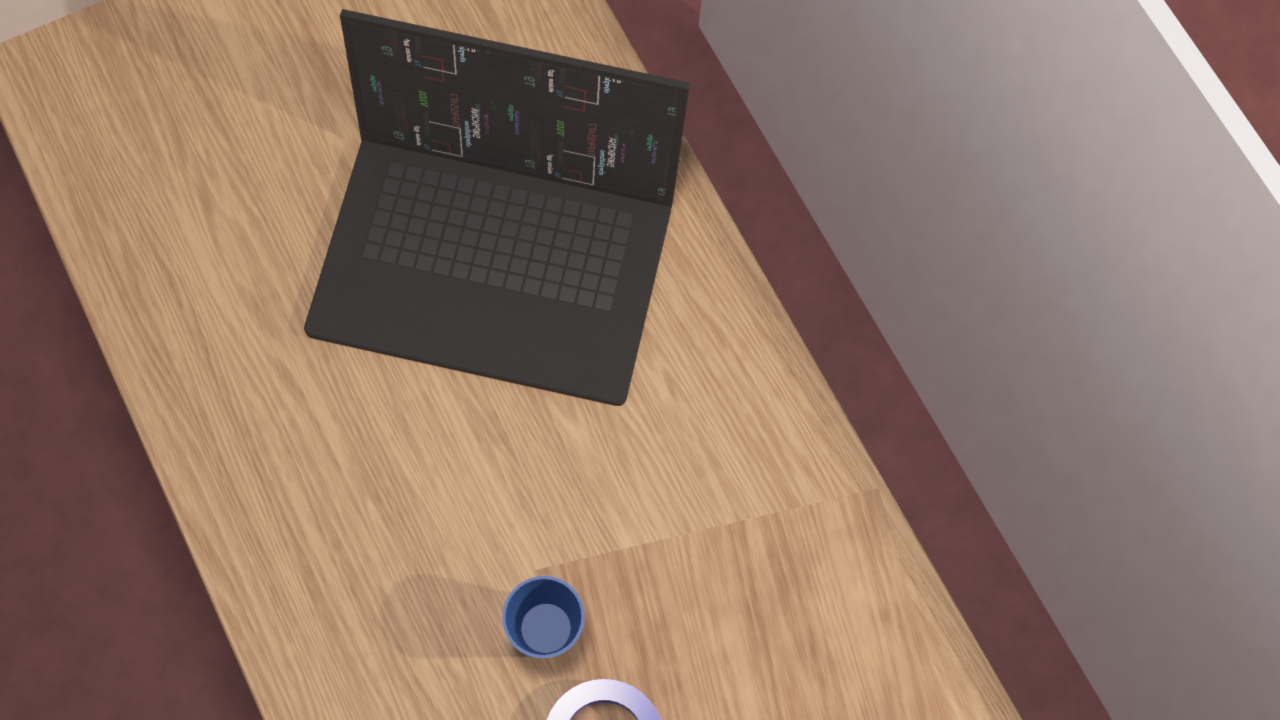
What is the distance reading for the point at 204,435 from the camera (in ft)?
5.172

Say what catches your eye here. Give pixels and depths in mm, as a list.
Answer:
- laptop (500, 209): 1646 mm

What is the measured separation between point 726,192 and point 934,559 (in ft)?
2.118

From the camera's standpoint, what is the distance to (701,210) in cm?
166.6

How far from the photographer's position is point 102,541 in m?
2.253

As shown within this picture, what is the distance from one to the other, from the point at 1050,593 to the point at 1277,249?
0.985 meters

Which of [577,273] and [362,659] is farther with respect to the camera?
[577,273]

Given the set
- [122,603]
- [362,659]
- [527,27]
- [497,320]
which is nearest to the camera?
[362,659]

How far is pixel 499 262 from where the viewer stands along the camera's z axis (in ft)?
5.341

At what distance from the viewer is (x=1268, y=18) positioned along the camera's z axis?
2.566m

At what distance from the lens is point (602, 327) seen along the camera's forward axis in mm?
1610

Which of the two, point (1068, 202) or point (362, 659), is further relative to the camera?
point (1068, 202)

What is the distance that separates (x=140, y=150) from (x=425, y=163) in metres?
0.305

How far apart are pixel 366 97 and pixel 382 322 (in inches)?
9.01

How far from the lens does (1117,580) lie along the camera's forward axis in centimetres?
196.4

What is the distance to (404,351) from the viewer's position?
1.596 metres

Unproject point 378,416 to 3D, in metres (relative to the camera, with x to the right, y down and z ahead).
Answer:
(-0.264, 0.057, 1.587)

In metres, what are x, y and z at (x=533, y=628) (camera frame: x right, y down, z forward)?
(-0.103, 0.260, 1.520)
